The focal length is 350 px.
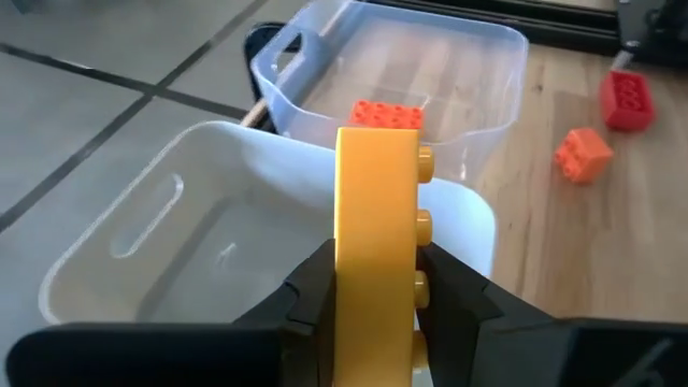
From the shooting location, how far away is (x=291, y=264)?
24.5 centimetres

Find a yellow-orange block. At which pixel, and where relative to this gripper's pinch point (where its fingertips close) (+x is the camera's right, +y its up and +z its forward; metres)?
(376, 237), offset (-0.003, 0.009, -0.025)

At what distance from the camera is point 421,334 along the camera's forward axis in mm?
89

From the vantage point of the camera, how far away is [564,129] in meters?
0.329

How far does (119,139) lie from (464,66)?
163.9 cm

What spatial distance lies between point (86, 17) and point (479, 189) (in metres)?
2.925

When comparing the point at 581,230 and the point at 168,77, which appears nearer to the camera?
the point at 581,230

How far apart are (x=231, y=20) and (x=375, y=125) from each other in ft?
7.461

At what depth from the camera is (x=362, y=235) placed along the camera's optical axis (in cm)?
8.5

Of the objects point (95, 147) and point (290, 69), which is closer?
point (290, 69)

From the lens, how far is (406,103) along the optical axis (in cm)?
34.9

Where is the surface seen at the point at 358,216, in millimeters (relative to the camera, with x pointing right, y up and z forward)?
(3, -5, 85)

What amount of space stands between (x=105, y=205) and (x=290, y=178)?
1410 mm

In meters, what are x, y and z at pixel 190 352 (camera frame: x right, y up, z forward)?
(-0.016, -0.016, 0.035)

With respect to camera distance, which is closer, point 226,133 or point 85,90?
point 226,133

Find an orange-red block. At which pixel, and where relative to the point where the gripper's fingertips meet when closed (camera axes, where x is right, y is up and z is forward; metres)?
(387, 112), offset (0.026, 0.093, 0.197)

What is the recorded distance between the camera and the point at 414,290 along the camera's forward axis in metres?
0.088

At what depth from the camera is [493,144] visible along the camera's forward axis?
0.252 meters

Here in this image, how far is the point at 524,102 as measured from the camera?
354mm
